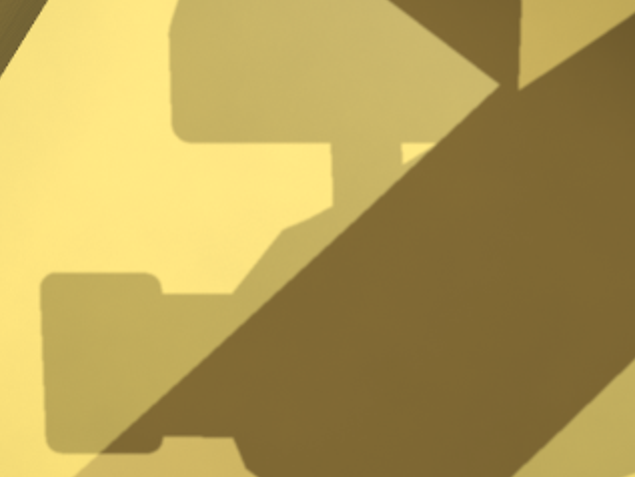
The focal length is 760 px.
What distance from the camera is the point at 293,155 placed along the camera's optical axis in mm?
221

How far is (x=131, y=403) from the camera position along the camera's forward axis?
0.22m

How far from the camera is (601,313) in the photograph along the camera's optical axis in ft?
0.79

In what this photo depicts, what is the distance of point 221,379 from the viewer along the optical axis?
0.740 feet

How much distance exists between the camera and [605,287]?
23.9cm

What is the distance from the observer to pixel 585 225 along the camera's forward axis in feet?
0.77

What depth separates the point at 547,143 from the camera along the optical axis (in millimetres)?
231

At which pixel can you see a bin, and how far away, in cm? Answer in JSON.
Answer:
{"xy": [295, 303], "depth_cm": 22.6}

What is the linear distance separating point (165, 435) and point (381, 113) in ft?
0.37

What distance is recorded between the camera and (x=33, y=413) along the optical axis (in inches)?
8.60

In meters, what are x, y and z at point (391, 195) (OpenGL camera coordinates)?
(0.021, 0.012, -0.226)

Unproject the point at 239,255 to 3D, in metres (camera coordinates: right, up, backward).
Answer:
(-0.023, -0.005, -0.222)
